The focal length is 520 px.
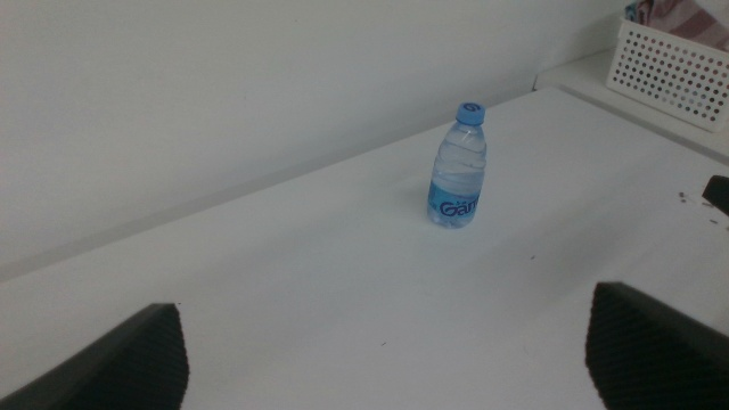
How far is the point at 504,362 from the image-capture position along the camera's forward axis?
19.80 inches

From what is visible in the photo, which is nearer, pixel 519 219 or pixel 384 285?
pixel 384 285

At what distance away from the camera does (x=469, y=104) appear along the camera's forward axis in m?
0.60

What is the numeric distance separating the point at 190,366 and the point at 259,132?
351 mm

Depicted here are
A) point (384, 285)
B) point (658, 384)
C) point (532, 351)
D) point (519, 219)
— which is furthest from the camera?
point (519, 219)

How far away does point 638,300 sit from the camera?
102mm

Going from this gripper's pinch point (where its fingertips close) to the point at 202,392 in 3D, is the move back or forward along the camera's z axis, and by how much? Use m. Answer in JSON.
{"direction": "forward", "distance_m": 0.346}

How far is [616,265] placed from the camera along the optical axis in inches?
24.23

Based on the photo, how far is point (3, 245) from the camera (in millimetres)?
598

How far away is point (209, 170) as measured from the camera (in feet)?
2.34

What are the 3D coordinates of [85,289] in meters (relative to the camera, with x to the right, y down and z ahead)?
(-0.293, 0.089, 0.546)

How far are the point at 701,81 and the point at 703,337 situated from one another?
0.98 metres

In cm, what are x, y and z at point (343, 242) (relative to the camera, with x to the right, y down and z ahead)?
(-2.6, 4.5, 62.6)

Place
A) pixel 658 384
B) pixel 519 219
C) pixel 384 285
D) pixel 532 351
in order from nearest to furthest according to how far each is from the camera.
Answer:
pixel 658 384, pixel 532 351, pixel 384 285, pixel 519 219

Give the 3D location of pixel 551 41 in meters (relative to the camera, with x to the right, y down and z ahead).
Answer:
(0.362, -0.317, 1.003)

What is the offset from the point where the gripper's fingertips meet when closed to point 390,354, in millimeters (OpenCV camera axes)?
(21, 115, 385)

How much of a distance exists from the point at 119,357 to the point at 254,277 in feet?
1.60

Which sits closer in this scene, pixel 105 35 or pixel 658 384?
pixel 658 384

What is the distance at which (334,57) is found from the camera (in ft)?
2.40

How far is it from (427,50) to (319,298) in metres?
0.47

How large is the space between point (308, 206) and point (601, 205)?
1.297 ft

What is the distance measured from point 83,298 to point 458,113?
1.480ft

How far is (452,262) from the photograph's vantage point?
60.4 centimetres

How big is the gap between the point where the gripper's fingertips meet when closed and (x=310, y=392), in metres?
0.38

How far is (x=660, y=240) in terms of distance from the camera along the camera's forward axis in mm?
655

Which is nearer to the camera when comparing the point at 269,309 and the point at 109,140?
the point at 269,309

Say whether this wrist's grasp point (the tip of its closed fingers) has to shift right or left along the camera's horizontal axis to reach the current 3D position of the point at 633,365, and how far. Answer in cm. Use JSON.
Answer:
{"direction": "right", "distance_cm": 4.7}
